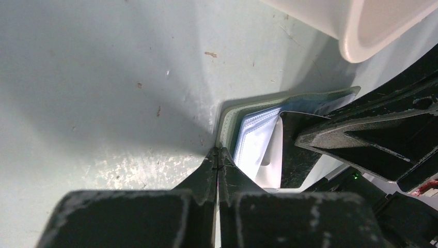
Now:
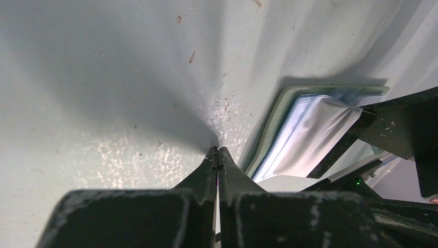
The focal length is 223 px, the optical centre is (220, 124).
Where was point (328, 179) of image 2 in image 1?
[325, 177]
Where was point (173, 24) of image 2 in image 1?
[135, 90]
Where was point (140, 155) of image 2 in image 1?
hidden
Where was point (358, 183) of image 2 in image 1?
[355, 177]
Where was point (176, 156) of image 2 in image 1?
hidden
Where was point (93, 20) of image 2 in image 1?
[60, 105]
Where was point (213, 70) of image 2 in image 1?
[182, 116]
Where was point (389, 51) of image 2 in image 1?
hidden
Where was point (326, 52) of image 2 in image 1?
[292, 76]
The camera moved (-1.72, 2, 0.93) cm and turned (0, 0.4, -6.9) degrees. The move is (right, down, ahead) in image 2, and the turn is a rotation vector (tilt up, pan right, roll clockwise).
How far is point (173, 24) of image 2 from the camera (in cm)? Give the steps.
Match in image 1: (135, 90)
Lens distortion: small
Without the rotation = (135, 90) rotated by (0, -0.4, 6.9) degrees = (138, 80)
Disparity in y = 80 - 24 = 56 px
Pixels from centre = 80 - 124 = -44 px
Depth = (focal length * move down - pixels from centre * move ahead) / disparity = (223 * 2 - (-44) * 0.93) / 56 = (446 - (-40.92)) / 56 = 486.92 / 56 = 8.7 cm
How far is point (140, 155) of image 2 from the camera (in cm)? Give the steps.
Match in image 1: hidden, so can't triangulate
Depth by eye: about 12.0 cm
